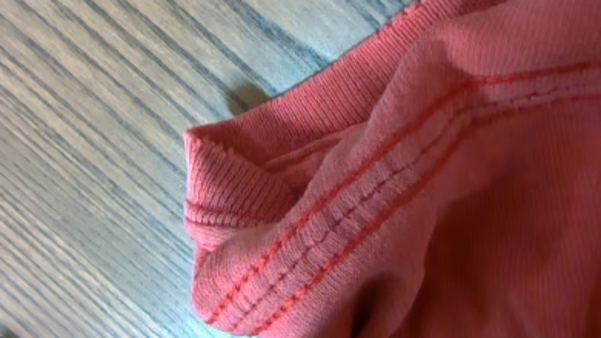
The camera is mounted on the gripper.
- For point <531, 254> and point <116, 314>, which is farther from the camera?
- Point <116, 314>.
